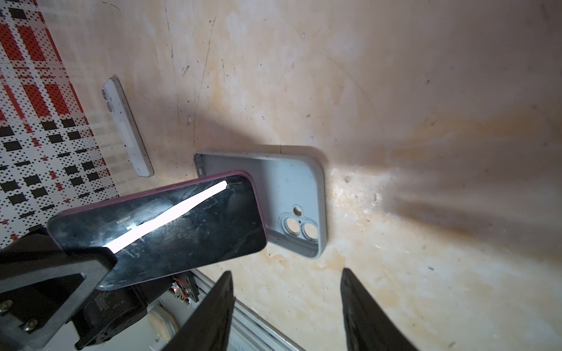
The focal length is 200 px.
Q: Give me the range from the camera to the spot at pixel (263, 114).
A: It's roughly 14.5 centimeters from the lens.
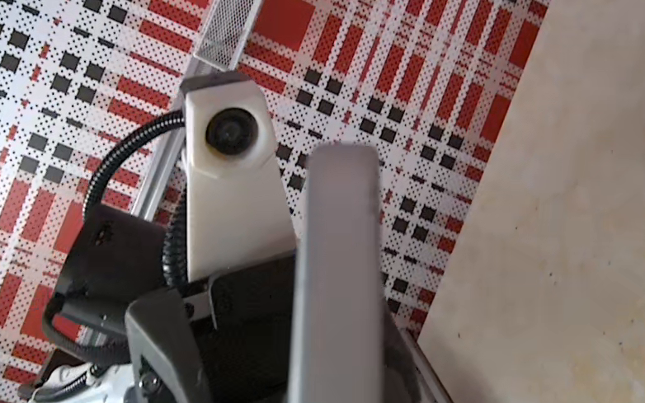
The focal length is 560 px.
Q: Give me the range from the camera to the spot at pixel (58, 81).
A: It's roughly 73.7 centimeters from the lens.
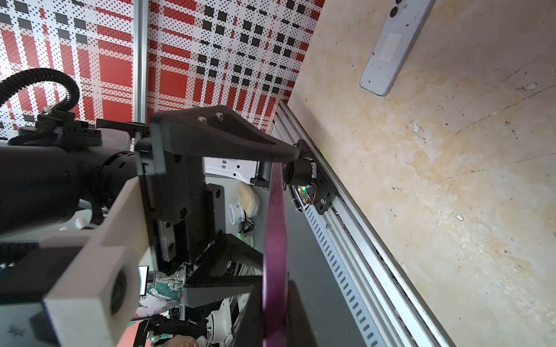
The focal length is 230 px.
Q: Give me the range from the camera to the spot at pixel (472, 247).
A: It's roughly 27.1 centimeters from the lens.
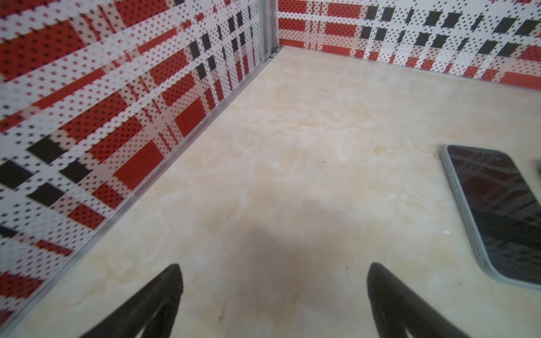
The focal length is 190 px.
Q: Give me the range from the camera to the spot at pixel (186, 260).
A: It's roughly 18.5 centimeters from the lens.
